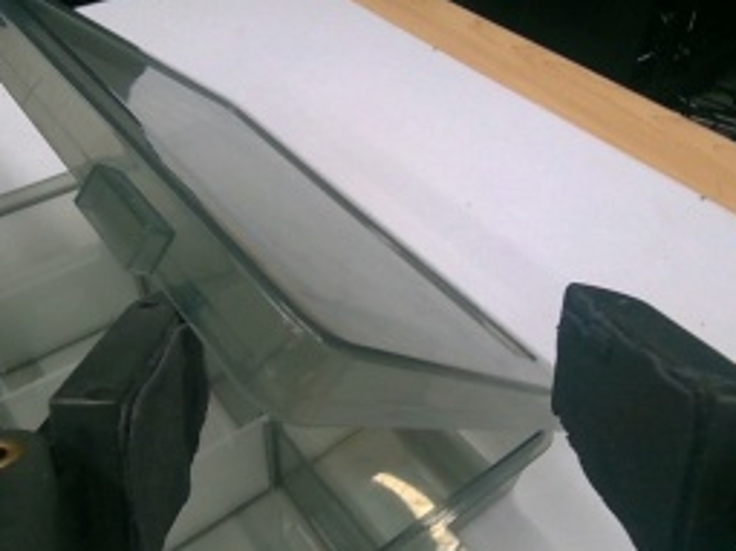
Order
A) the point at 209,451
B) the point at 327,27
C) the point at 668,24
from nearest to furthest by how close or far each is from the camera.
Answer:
the point at 209,451, the point at 327,27, the point at 668,24

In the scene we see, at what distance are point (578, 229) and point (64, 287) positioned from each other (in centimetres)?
22.8

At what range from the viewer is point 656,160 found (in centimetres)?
38.5

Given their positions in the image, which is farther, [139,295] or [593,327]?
[139,295]

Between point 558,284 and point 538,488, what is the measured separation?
99mm

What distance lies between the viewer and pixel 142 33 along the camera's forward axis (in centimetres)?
43.0

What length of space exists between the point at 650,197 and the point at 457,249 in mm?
111

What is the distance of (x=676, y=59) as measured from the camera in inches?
63.72

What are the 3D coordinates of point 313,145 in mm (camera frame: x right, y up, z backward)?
(-30, 71, -344)

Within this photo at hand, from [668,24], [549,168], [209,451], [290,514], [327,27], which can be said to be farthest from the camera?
[668,24]

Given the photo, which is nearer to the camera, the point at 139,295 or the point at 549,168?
the point at 139,295

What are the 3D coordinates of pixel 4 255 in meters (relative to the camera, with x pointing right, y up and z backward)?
(-0.138, 0.008, -0.229)

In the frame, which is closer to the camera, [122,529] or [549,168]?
[122,529]

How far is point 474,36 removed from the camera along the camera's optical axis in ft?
1.623

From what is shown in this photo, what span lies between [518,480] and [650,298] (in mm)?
113

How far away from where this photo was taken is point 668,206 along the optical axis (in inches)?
12.71

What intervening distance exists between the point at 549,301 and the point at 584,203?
0.245 ft

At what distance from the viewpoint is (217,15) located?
456 millimetres

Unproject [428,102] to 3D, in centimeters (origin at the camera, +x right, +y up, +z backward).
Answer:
(3.6, 10.4, -38.3)

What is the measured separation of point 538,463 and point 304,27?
0.352m

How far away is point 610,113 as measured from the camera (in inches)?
16.57

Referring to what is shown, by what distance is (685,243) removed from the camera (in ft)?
0.996

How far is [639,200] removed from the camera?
0.325 meters
